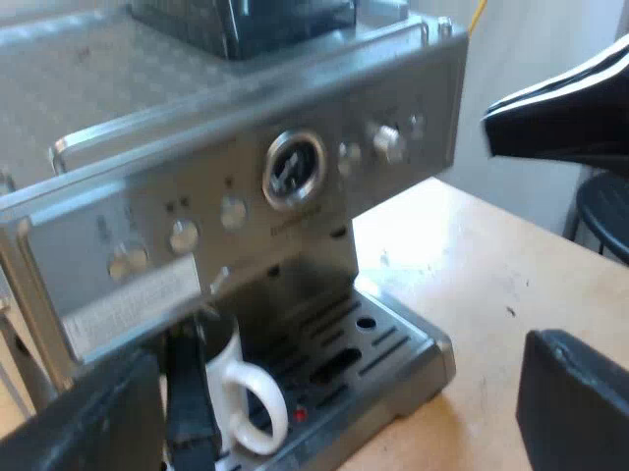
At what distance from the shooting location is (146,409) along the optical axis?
109 mm

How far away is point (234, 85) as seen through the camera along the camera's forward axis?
1.010 ft

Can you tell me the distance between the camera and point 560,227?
1.520 meters

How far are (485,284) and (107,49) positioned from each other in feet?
1.562

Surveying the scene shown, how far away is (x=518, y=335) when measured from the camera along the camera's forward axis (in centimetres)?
61.9

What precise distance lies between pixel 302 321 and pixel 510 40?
1154 mm

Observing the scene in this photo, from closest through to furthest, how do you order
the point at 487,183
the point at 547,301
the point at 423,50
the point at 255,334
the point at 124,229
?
the point at 124,229, the point at 423,50, the point at 255,334, the point at 547,301, the point at 487,183

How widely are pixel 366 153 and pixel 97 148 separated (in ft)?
0.546

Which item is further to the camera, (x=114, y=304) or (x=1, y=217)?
(x=114, y=304)

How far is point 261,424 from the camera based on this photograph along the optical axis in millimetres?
464

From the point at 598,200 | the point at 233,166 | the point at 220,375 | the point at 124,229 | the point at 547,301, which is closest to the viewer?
the point at 124,229

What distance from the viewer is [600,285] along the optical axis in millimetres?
680

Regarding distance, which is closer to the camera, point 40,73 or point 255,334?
point 40,73

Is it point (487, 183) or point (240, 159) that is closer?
point (240, 159)

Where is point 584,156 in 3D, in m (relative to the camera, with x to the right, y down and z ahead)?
(0.118, -0.042, 0.270)

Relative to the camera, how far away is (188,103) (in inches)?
11.41

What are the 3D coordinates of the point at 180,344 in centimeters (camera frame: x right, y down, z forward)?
(-8.1, 5.4, 34.0)

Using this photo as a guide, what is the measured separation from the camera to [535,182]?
5.058 ft

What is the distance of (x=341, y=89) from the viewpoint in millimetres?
329

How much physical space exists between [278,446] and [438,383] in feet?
0.556

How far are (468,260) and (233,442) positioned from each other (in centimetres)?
38.8

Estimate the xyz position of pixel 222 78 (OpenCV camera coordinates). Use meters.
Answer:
(-0.054, -0.094, 0.326)

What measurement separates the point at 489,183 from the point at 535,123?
1.421 m
